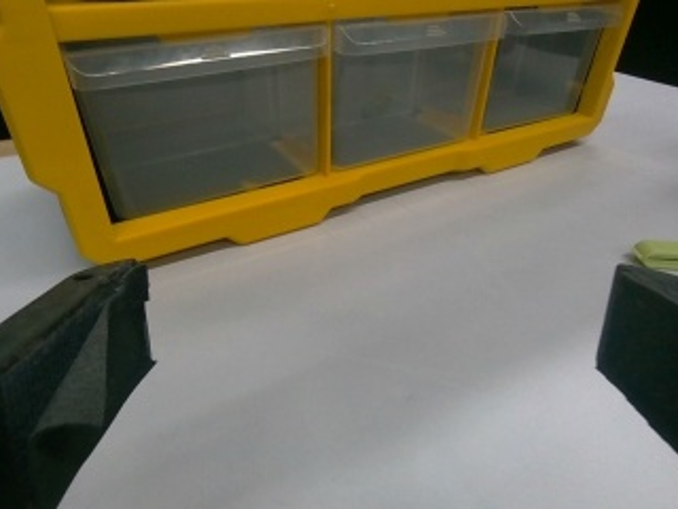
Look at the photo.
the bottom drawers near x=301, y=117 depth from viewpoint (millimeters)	246
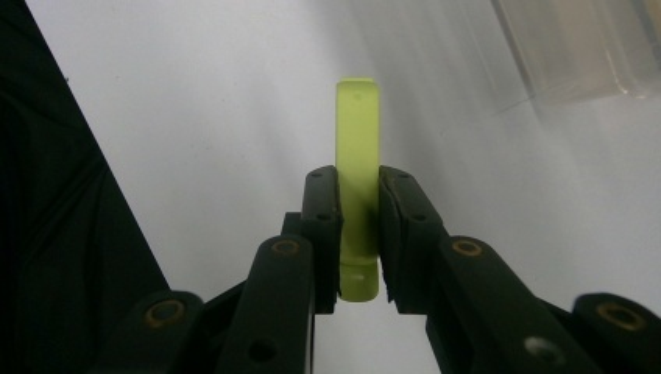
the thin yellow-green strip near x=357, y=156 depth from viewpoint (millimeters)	89
